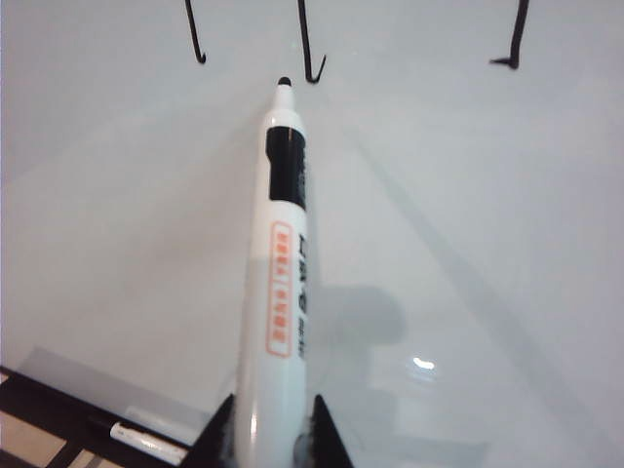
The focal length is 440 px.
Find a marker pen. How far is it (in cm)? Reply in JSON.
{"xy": [269, 409], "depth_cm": 8.7}
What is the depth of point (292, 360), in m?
0.095
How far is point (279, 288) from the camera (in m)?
0.103
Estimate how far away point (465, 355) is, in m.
0.239
